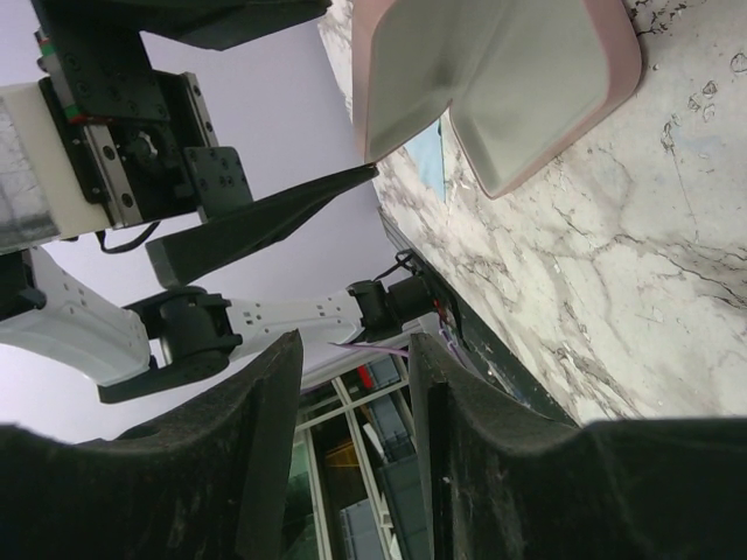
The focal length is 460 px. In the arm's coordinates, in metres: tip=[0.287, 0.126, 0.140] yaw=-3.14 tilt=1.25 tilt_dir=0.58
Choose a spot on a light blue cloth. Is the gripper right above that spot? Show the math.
Light blue cloth: pixel (424, 148)
Spot straight below the gripper: (700, 199)
Offset right in the image ≈ -0.156 m
Offset up in the image ≈ -0.276 m (measured parallel to the ground, though from here the point appears above the landing spot)
Image right, in the arm's axes = (cos(yaw), sin(yaw)) = (cos(-3.14), sin(-3.14)) = (-1.000, -0.002)
Image up, in the arm's axes = (-sin(yaw), cos(yaw)) = (0.002, -1.000)
Move = offset right * image right + offset up * image up = -0.156 * (-1.000, -0.002) + (-0.276) * (0.002, -1.000) = (0.155, 0.276) m
Goal = tip + move = (0.287, 0.126) + (0.155, 0.276) = (0.442, 0.402) m
Distance to move = sqrt(0.155^2 + 0.276^2) = 0.317 m
Lined up (within 0.02 m)? 0.317 >= 0.02, so no
